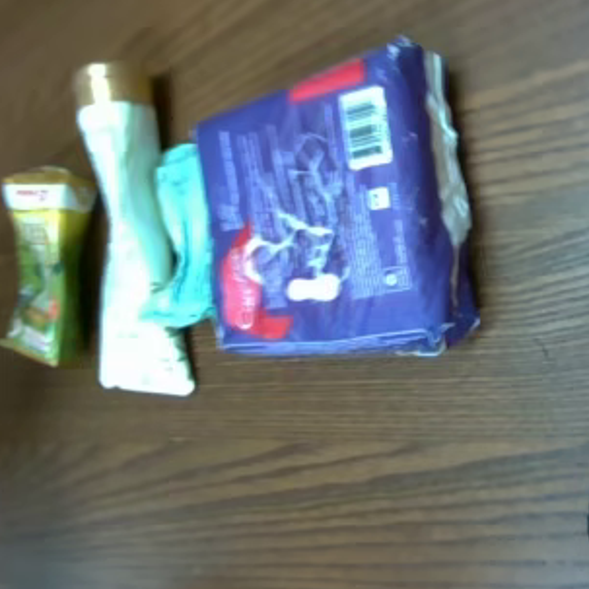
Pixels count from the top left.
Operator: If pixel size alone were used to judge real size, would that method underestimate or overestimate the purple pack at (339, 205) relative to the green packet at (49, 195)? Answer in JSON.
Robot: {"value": "overestimate"}
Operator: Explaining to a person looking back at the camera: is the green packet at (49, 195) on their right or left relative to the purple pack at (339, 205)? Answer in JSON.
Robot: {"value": "right"}
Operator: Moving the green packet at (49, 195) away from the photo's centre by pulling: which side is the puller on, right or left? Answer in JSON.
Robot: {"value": "left"}
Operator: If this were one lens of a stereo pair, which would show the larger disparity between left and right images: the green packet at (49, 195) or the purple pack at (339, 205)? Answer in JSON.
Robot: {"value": "the purple pack"}
